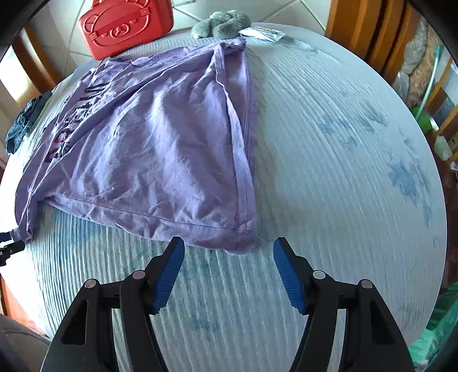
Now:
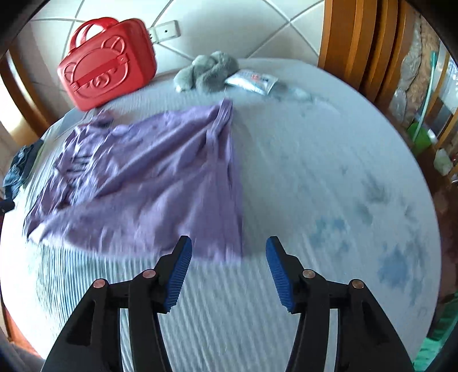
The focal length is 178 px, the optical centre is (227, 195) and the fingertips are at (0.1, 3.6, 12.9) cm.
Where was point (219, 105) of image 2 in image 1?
[234, 42]
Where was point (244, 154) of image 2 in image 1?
[257, 70]
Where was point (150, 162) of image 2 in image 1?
[170, 78]
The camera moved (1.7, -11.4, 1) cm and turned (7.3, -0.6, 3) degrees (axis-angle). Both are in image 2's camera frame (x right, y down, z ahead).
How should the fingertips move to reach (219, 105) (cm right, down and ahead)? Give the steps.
Match in image 1: (234, 42)
Lens distortion: too large to triangulate
Depth ≈ 28.5 cm
Right of the camera ≈ -1.4 cm
Down from the camera ≈ -15.9 cm
From the fingertips = (right, down, depth) - fingertips = (-1.4, -15.9, 28.5) - (0.1, 3.6, 12.9) = (-1.5, -19.5, 15.6) cm
Is that point where the fingertips would close? no
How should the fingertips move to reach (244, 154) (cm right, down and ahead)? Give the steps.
Match in image 1: (257, 70)
Lens distortion: too large to triangulate
Depth ≈ 24.5 cm
Right of the camera ≈ 2.4 cm
Down from the camera ≈ -5.8 cm
From the fingertips = (right, down, depth) - fingertips = (2.4, -5.8, 24.5) - (0.1, 3.6, 12.9) = (2.3, -9.4, 11.6) cm
Is that point where the fingertips would close? no
